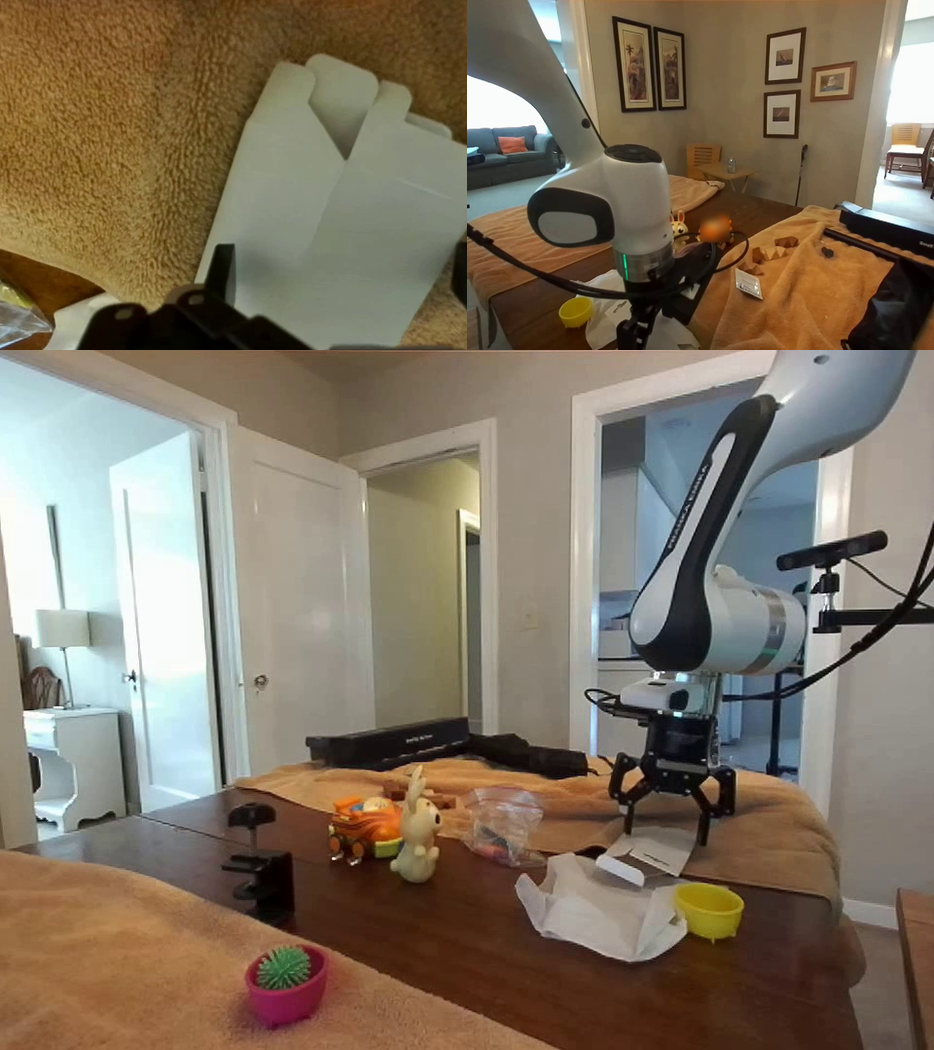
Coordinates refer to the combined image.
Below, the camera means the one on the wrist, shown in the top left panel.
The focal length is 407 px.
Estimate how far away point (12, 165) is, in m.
0.177
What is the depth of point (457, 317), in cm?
18.2
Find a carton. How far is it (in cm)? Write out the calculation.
Position in the image: (357, 223)
Edge pixels: (235, 153), (451, 255)
Apparent size = √((451 − 235)² + (255 − 153)²) = 239 px
Real size ≈ 8.9 cm
Distance = focal length × real size ÷ apparent size = 407 × 8.9 ÷ 239 = 15.2 cm
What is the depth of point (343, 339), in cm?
16.5
